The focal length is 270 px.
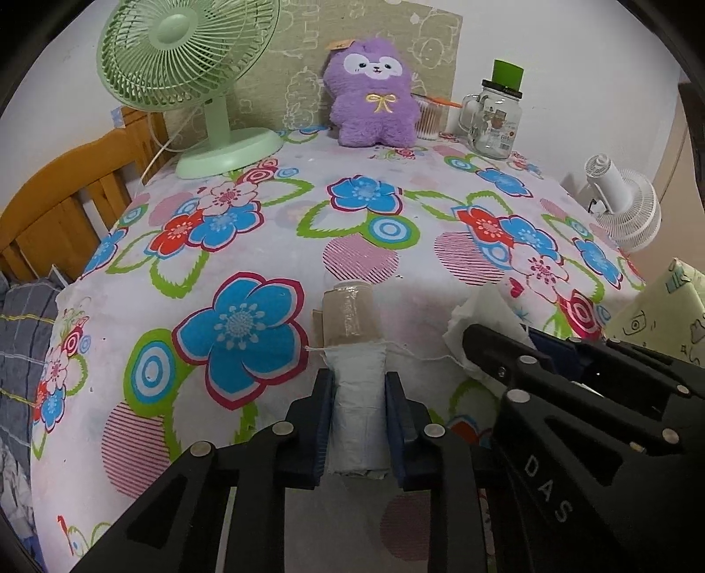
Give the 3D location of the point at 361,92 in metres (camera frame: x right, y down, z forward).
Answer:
(0.009, -0.303, 0.293)

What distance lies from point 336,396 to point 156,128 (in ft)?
1.78

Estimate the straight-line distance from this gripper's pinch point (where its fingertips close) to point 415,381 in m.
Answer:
0.03

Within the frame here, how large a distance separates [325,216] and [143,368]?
0.606 ft

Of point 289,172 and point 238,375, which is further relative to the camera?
point 289,172

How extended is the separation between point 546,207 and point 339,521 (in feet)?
1.30

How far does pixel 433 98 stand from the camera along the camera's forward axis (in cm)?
33.7

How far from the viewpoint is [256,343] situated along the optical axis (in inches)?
5.77

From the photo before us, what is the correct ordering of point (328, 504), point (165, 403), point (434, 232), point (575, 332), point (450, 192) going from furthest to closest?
point (450, 192) → point (434, 232) → point (575, 332) → point (165, 403) → point (328, 504)

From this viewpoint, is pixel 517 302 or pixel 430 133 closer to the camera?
pixel 517 302

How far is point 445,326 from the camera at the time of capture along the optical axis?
0.16m

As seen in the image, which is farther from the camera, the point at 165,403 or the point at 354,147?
the point at 354,147

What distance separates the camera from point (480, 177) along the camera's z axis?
308 millimetres

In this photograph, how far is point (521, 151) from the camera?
498 millimetres

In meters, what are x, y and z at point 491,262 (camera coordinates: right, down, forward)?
(0.111, -0.037, 0.198)

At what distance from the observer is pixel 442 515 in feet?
0.14

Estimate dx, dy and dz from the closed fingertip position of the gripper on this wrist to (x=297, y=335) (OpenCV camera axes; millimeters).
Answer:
(-33, -19, 21)

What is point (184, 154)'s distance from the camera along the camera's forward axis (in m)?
0.31

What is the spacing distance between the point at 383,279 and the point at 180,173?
0.34m

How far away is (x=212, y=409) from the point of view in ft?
0.40

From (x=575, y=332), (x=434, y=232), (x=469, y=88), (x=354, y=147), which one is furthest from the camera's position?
(x=469, y=88)

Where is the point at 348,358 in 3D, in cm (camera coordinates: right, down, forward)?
(-0.3, 2.2, 11.7)

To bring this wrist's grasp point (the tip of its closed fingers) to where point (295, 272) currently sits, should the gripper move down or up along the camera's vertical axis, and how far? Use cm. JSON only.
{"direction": "up", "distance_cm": 5.9}

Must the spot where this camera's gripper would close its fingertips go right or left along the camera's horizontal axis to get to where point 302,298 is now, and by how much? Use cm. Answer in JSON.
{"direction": "left", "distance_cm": 3.3}

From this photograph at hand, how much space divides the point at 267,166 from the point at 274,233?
15.5cm

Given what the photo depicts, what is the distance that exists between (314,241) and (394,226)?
69 mm

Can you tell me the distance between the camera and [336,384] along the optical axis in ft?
0.36
